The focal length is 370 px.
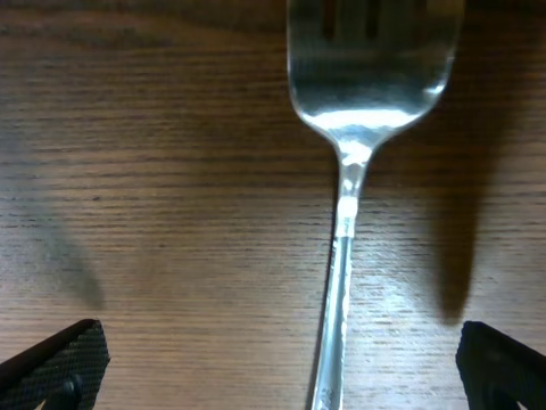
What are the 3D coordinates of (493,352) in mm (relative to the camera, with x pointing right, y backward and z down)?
(48, -79, 32)

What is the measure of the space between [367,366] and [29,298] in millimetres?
101

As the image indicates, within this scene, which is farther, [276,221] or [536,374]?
[276,221]

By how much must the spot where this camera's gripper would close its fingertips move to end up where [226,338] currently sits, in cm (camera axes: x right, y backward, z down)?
(-1.5, -1.4, 0.5)

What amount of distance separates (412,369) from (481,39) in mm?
92

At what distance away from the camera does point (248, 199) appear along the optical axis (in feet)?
0.28

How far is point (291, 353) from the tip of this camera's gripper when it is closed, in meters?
0.02

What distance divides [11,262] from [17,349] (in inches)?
1.42

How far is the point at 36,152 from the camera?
8.4 cm

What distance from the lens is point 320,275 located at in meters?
0.10

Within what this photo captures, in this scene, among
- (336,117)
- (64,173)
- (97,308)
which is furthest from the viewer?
(97,308)

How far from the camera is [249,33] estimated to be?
0.07 m

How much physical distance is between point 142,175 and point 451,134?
0.224 ft

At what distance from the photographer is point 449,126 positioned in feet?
0.25

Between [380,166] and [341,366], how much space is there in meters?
0.06

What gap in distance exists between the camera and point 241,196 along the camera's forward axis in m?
0.09

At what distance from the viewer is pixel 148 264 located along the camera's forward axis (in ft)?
0.32

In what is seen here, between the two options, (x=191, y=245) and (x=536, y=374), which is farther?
(x=191, y=245)

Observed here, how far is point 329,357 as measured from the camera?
10.5cm

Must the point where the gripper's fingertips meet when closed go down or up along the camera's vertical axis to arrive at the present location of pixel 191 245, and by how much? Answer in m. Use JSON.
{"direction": "up", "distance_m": 0.024}

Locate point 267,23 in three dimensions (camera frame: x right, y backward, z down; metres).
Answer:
(-0.001, -0.069, -0.034)

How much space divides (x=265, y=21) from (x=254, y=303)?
0.07 metres

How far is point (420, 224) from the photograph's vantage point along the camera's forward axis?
87 mm

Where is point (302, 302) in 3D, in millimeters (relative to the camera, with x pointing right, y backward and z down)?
(8, -101, 27)

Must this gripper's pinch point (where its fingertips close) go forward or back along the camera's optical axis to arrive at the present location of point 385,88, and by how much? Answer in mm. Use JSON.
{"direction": "back", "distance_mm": 34}

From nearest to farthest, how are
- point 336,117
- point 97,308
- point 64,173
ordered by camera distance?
point 336,117
point 64,173
point 97,308

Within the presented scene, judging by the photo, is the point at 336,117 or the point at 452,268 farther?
the point at 452,268
